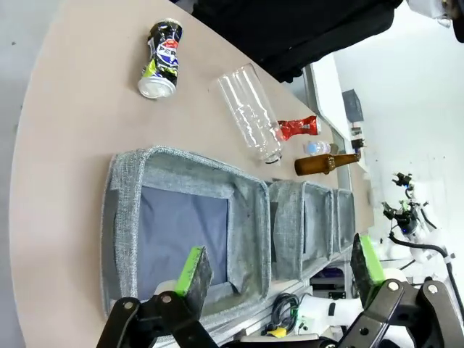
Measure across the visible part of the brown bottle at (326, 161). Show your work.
Actual span ≈ 5.7 cm
Opposite edges: (326, 154), (328, 173)
Span in the image = √((328 - 326)² + (173 - 154)²) = 19 px
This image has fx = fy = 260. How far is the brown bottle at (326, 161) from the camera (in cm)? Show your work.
Depth = focal length · actual span / span in the image = 260 · 5.7 / 19 = 78.0 cm
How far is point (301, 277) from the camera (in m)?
0.50
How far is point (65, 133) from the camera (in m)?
0.27
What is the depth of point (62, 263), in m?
0.24
